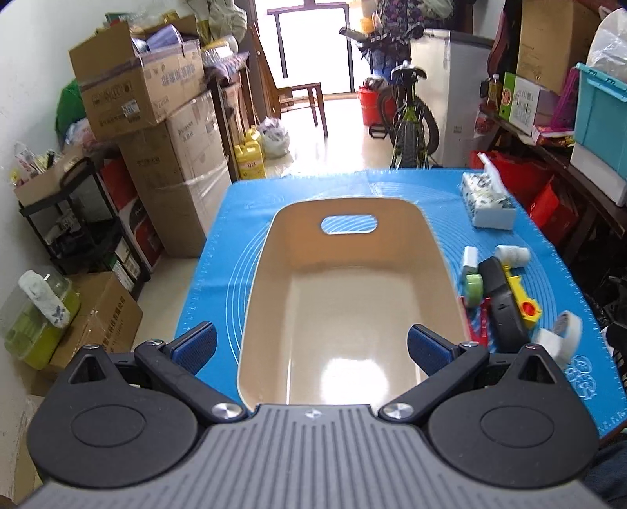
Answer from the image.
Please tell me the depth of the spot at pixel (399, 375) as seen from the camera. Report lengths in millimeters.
322 millimeters

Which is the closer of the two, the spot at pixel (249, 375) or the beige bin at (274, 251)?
the spot at pixel (249, 375)

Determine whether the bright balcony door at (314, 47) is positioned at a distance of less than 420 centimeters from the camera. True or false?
true

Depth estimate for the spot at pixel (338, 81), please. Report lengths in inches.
113.1 inches

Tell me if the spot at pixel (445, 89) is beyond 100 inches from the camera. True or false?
false

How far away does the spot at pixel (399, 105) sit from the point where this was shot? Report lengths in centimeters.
145.1 centimeters

